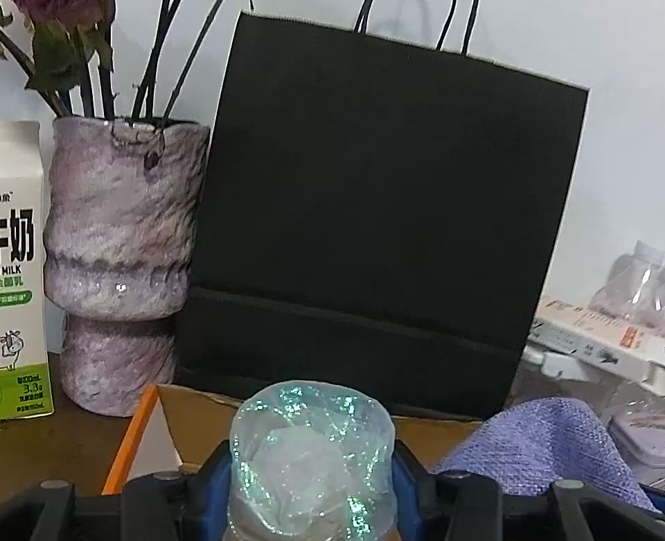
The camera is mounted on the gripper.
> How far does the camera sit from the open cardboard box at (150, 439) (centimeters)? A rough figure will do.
About 30 cm
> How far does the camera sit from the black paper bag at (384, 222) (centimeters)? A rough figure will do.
About 36 cm
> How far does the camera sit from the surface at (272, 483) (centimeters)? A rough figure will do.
About 12 cm
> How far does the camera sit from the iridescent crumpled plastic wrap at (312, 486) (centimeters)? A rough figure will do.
About 12 cm
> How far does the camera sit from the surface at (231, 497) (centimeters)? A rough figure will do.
About 12 cm
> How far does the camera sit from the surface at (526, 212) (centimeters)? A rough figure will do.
About 35 cm
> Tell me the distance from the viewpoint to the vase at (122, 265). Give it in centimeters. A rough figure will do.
About 35 cm
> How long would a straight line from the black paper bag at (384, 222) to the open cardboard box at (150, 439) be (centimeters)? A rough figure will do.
About 21 cm
